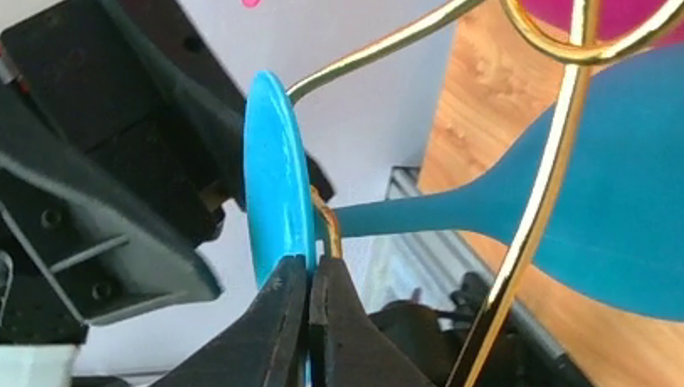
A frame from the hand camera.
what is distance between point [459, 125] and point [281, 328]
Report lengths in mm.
Just about 667 mm.
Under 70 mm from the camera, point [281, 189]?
no
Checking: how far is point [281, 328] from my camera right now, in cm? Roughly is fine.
Depth: 10 cm.
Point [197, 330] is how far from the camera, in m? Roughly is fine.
Approximately 0.91 m.
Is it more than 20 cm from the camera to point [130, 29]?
yes
